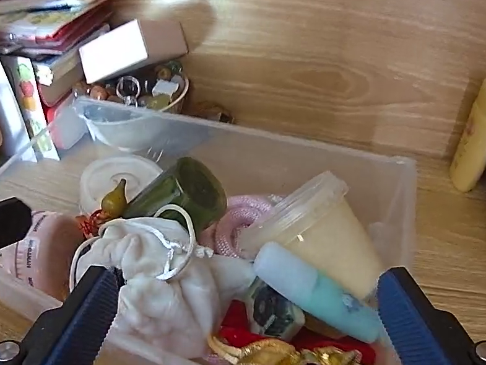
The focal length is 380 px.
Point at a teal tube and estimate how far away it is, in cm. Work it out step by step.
Pixel: (320, 294)
Edges: (309, 314), (332, 278)
Span in pixels = sqrt((332 - 309)**2 + (314 - 278)**2) = 43 px
True span ~ 2.0 cm
Distance from the camera = focal length * true span / span in pixels = 380 * 2.0 / 43 = 17.7 cm
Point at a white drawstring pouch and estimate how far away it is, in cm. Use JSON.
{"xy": [165, 289], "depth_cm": 14.0}
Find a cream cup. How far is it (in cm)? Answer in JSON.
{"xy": [314, 227], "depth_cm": 18.4}
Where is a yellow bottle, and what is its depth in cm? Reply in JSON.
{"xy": [480, 134], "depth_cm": 27.0}
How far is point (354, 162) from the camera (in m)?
0.232
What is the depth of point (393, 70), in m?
0.313
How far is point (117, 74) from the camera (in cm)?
31.2
